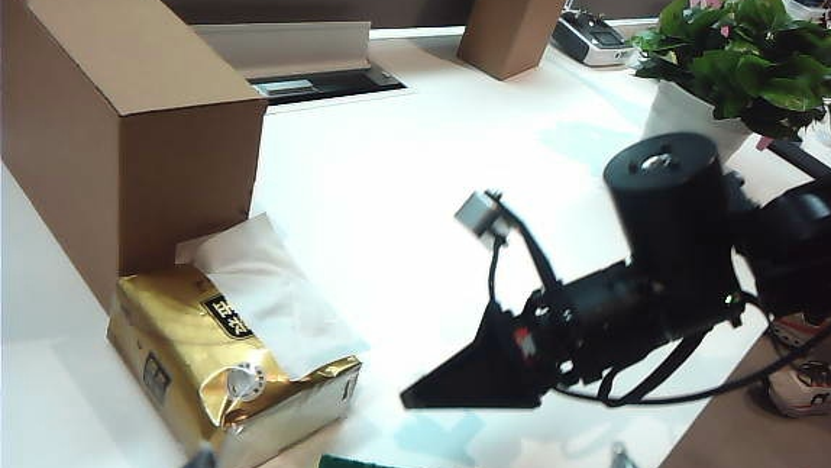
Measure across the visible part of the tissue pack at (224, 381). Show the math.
True size: about 15.1 cm
Edge pixels: (110, 317), (313, 431)
Size in pixels = sqrt((313 - 110)^2 + (431 - 317)^2) = 233 px
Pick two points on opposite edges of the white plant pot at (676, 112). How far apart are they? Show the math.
True size: about 13.8 cm
Edge pixels: (652, 107), (746, 140)
Size in pixels = sqrt((746 - 652)^2 + (140 - 107)^2) = 100 px
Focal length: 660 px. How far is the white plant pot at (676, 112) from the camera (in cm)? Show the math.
Distance = focal length * true size / size in pixels = 660 * 13.8 / 100 = 91.1 cm
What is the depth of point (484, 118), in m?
0.95
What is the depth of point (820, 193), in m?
0.36
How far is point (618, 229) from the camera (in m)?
0.81
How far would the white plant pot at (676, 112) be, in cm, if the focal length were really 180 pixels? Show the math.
Distance = focal length * true size / size in pixels = 180 * 13.8 / 100 = 24.8 cm
